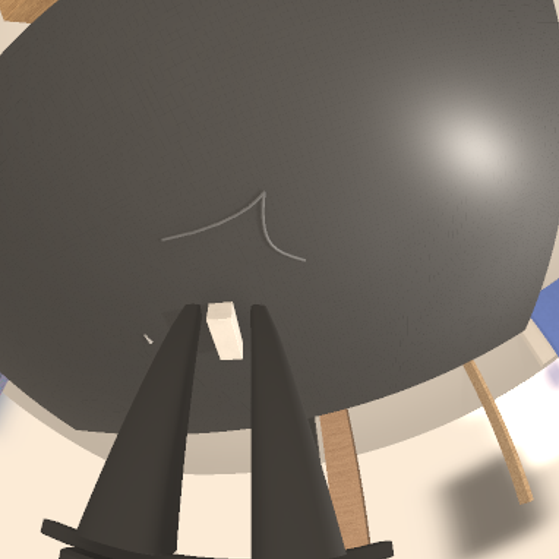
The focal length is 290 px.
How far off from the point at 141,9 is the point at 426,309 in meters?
0.759

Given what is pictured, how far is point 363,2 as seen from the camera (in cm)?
24.4

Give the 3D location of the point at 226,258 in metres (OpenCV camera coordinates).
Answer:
(-0.088, -0.035, 0.477)

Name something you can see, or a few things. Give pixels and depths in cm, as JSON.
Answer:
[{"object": "block", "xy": [224, 331], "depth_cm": 52.7}]

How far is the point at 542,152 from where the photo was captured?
394mm

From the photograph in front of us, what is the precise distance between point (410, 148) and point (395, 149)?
2.6 cm

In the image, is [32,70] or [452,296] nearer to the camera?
[32,70]

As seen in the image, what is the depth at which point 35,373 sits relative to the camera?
2.420 ft

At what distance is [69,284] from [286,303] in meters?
0.442

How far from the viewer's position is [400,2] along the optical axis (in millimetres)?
242

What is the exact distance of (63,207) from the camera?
385mm

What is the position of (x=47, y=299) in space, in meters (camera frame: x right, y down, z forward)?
(-0.516, 0.068, 0.515)

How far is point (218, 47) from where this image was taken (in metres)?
0.273

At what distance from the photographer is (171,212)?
415mm

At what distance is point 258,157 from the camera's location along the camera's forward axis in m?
0.374

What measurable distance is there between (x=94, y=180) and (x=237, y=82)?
26.3cm
